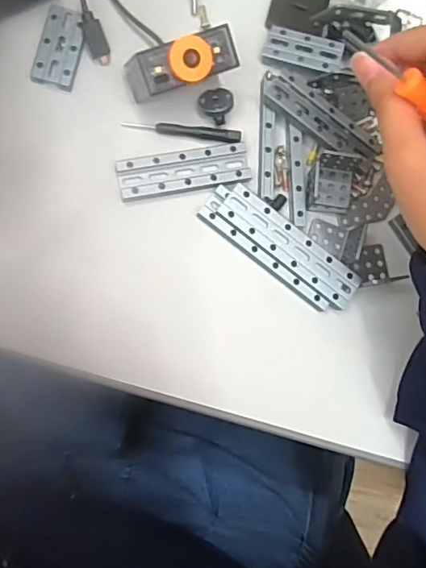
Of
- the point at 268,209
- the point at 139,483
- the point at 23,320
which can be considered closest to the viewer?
the point at 23,320

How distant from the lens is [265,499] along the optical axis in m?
0.447

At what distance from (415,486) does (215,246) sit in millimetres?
182

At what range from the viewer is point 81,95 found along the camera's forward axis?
308mm

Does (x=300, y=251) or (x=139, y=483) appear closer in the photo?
(x=300, y=251)

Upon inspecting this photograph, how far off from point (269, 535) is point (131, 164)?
32.8cm

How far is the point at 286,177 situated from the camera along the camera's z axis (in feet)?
1.052

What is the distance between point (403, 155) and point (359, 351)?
0.426ft

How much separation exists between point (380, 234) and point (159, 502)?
0.887 feet

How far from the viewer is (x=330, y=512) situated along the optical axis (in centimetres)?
48.4

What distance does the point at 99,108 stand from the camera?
1.014 ft

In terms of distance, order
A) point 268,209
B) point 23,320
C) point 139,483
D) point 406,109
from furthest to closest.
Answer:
point 139,483 > point 268,209 > point 23,320 > point 406,109

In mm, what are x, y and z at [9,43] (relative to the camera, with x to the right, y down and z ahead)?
(-120, -142, 296)

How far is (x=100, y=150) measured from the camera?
306mm

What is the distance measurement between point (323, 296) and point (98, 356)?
13.7 cm

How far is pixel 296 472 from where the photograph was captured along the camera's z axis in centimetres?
46.1

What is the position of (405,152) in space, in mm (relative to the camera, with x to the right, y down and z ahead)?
(88, -60, 237)

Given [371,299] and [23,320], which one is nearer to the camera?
[23,320]

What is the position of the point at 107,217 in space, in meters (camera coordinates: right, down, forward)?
(-0.062, -0.039, 0.298)

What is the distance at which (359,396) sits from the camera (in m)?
0.320

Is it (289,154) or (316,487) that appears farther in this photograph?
(316,487)

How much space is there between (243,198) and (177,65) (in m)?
0.083

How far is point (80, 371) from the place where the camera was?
0.289 metres
